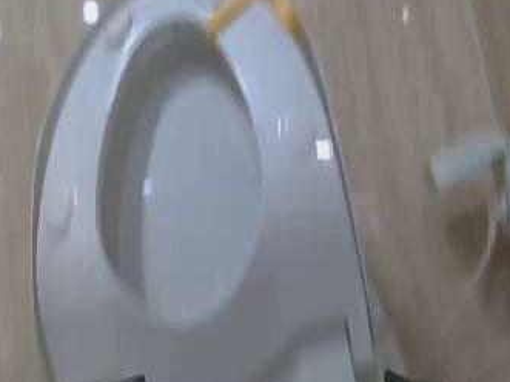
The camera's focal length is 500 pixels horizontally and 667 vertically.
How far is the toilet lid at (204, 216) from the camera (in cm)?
57.2
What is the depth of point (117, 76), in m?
0.650
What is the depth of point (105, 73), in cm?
65.6
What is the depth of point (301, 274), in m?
0.514
